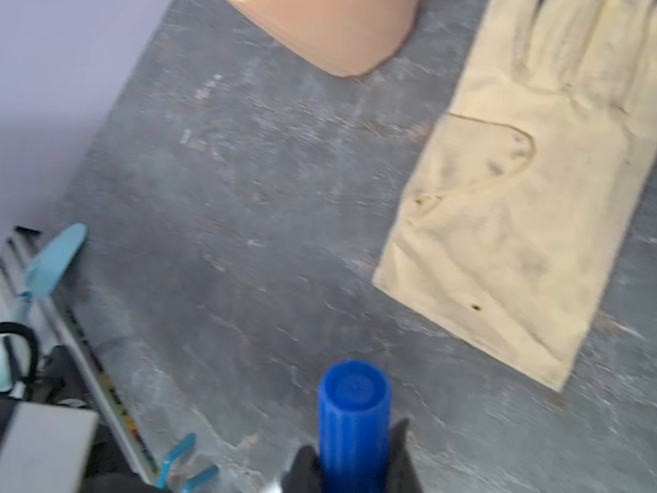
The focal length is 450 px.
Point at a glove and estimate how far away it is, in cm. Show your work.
Position in the image: (540, 150)
Opposite edges: (443, 116), (637, 199)
Span in pixels = sqrt((637 - 443)^2 + (199 - 116)^2) = 211 px
Physical span: about 12.8 cm
Depth = focal length * physical span / span in pixels = 450 * 12.8 / 211 = 27.3 cm
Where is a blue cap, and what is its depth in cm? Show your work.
Position in the image: (355, 398)
Opposite edges: (319, 452), (387, 452)
Span in pixels = 387 - 319 = 68 px
Physical span: about 1.2 cm
Depth = focal length * physical span / span in pixels = 450 * 1.2 / 68 = 7.9 cm
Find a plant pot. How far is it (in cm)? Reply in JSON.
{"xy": [337, 12], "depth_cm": 30.0}
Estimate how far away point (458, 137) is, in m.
0.31
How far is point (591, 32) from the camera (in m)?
0.28
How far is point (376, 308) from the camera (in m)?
0.32
